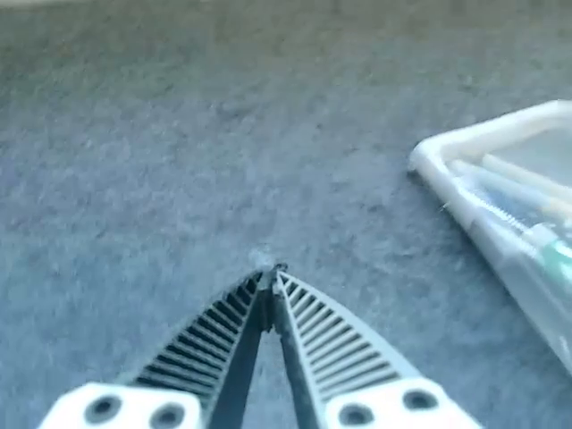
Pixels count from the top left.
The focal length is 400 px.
the spot at pixel x=431, y=42 depth value: 13.5 inches
the spot at pixel x=421, y=29 distance from viewpoint: 13.8 inches
camera depth of the spot at pixel x=185, y=239: 11.0 inches
measured depth of the spot at pixel x=510, y=101: 11.9 inches
point-to-point distance the spot at pixel x=184, y=400–the spot at pixel x=510, y=101: 12.5 inches
the spot at pixel x=424, y=51 distance from lens: 13.3 inches
distance the spot at pixel x=185, y=239 to the spot at pixel x=421, y=29: 10.5 inches
depth difference (the spot at pixel x=248, y=29 farther than the spot at pixel x=184, y=400): 12.1 inches
